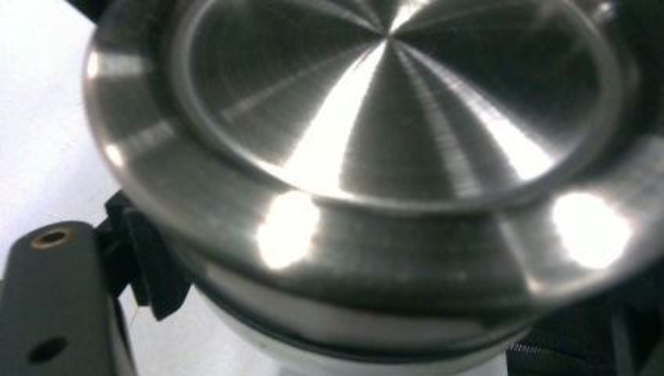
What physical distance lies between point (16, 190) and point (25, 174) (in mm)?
11

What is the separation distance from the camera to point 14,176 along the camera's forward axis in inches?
8.21

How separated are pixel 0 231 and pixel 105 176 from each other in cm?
5.8

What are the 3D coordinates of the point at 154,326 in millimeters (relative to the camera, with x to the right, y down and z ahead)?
(-93, 72, 176)

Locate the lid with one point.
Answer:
(376,127)

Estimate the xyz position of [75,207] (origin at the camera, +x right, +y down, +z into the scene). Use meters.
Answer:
(-0.154, 0.012, 0.203)

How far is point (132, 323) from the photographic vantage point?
0.17 m

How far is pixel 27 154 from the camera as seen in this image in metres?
0.22

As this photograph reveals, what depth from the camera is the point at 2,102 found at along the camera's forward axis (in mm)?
235

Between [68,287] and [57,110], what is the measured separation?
240 mm

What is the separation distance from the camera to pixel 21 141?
22.1 centimetres

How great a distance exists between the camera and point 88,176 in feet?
0.70

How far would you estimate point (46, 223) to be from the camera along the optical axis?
7.71 inches

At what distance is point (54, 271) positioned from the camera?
0.208 ft
